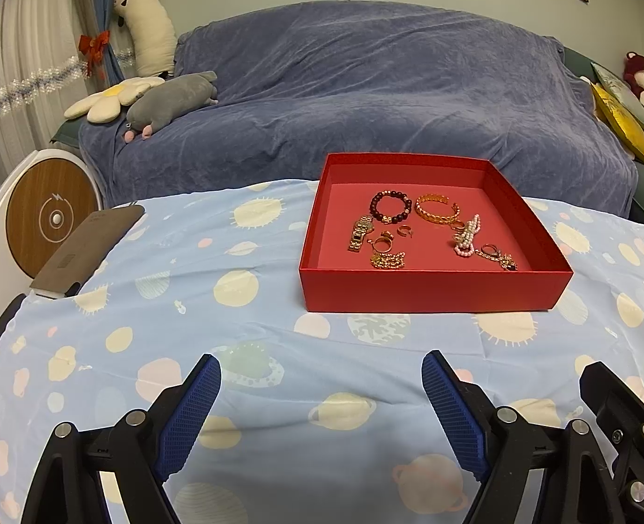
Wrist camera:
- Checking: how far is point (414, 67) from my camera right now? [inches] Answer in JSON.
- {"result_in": 36.5}
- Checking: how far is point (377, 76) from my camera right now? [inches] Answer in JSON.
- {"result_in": 37.6}
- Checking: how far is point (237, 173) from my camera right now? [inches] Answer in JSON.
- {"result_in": 33.5}
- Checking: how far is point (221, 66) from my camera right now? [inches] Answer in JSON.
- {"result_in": 44.6}
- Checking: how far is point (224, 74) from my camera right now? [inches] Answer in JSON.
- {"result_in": 44.8}
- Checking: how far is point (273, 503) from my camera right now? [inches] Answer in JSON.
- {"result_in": 5.1}
